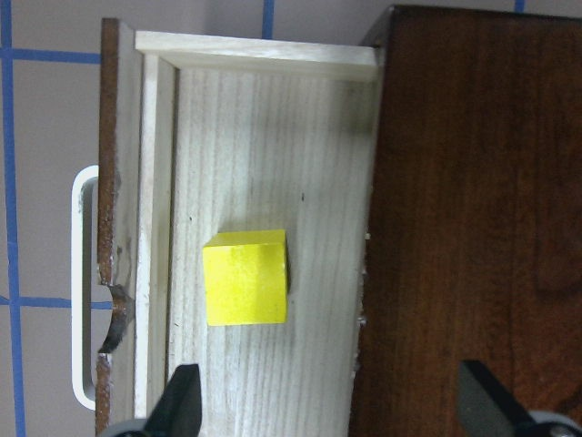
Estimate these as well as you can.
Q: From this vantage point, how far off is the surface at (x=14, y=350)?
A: 435 mm
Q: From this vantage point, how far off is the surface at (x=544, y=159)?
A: 212 mm
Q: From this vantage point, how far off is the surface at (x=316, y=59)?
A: 235 mm
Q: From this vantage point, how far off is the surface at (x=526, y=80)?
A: 206 mm
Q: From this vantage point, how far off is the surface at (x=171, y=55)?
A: 244 mm
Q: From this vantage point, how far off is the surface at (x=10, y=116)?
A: 401 mm
